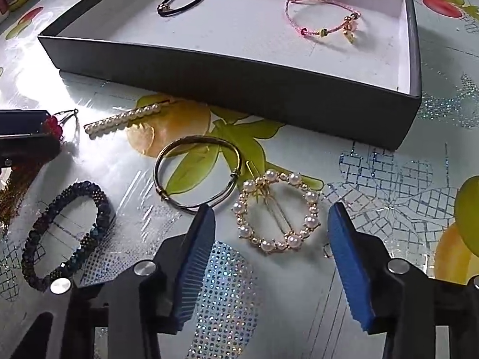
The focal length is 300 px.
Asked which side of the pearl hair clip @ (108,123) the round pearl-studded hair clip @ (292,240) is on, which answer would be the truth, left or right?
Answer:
Right
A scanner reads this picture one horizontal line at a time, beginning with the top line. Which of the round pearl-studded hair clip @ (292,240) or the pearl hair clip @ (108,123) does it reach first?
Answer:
The pearl hair clip
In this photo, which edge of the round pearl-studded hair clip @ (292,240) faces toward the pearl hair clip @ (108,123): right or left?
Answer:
Left
